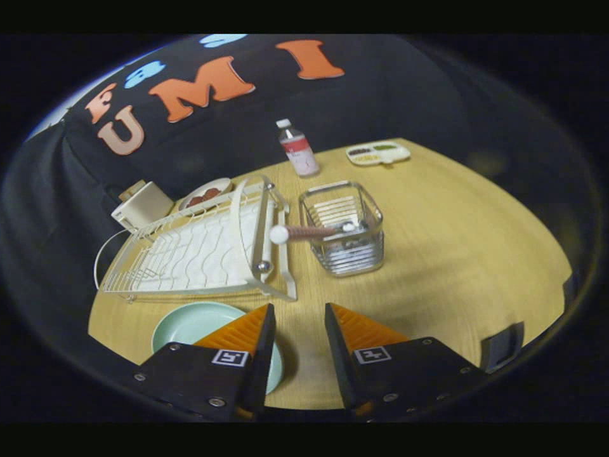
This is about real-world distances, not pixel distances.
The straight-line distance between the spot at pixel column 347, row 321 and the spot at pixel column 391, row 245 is 17 centimetres.
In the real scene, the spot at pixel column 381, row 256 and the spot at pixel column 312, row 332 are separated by 13 centimetres, point to point.
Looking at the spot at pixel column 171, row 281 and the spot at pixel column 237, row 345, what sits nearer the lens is the spot at pixel column 237, row 345.
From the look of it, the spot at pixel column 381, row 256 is 21 centimetres from the camera.
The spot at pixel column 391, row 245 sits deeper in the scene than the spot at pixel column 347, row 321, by 14 centimetres.
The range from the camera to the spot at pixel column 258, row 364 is 7 centimetres.
